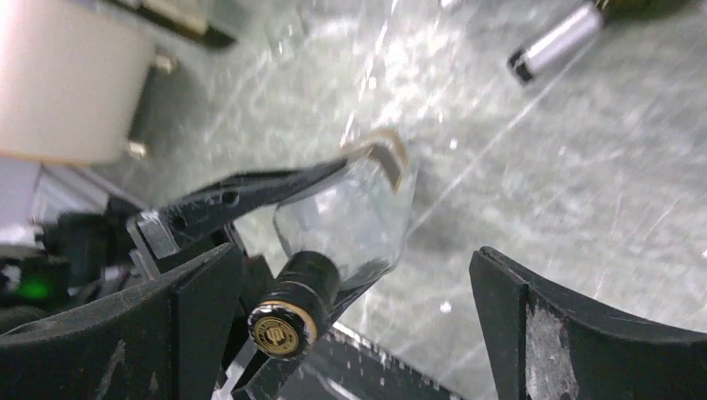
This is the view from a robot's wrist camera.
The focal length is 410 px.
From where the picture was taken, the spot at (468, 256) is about 39.2 centimeters away.
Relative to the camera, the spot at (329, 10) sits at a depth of 46.9 centimeters.
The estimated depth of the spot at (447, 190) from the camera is 40.2 centimeters.
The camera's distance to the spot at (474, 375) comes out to 38.7 centimeters.
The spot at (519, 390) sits 9.9 centimeters from the camera.
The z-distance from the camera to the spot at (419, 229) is 41.5 centimeters.
